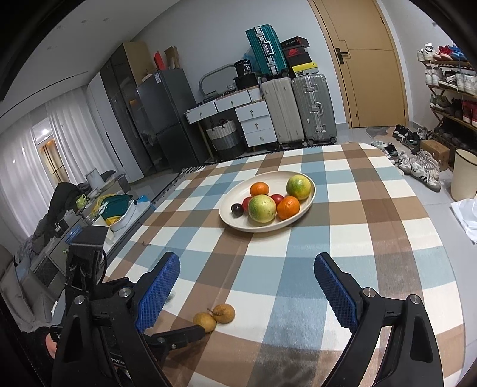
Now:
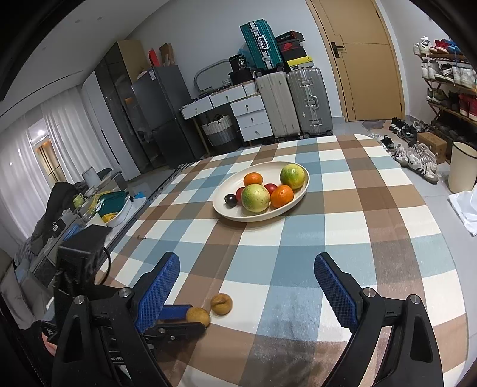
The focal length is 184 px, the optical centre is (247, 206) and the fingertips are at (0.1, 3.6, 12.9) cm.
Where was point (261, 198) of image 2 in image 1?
[268, 209]
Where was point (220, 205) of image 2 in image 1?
[227, 214]
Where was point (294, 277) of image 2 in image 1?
[300, 288]
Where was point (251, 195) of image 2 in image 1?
[258, 206]
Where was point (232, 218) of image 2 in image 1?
[239, 228]
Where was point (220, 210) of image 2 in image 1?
[227, 219]
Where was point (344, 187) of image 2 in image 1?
[349, 198]
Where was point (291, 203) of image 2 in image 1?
[297, 215]
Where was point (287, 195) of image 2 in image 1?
[294, 207]
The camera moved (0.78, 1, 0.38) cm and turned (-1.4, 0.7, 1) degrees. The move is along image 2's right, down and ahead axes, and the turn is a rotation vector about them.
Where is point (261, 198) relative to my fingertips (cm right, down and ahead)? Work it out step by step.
Match in image 1: (268, 209)
Lens distortion: small
With the camera's turn undone = (268, 209) rotated by (1.4, -0.7, -1) degrees = (266, 204)
Parallax in y = 204 - 198 = 6 px, too small to triangulate
Depth ≈ 29.7 cm
Right of the camera ≈ 2.4 cm
Down from the camera ≈ -1.4 cm
Offset = (right, down, depth) - fingertips = (2.4, -1.4, 29.7) - (0.1, 3.6, 12.9) = (2.3, -5.0, 16.8) cm
Between the fingers? no
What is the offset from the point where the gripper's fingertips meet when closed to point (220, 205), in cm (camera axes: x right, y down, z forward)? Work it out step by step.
Match in image 1: (227, 214)
Lens distortion: small
With the camera's turn undone = (227, 214) rotated by (1.4, -0.7, -1) degrees = (225, 210)
Parallax in x = 225 - 220 = 5 px, too small to triangulate
Depth ≈ 36.6 cm
Right of the camera = (x - centre x) * depth / focal length = (220 - 247) * 36.6 / 184 = -5.4 cm
Down from the camera = (y - centre y) * depth / focal length = (205 - 206) * 36.6 / 184 = -0.2 cm
Offset = (right, down, depth) - fingertips = (-5.4, -0.2, 36.6) - (0.1, 3.6, 12.9) = (-5.5, -3.8, 23.7) cm
Between the fingers? no
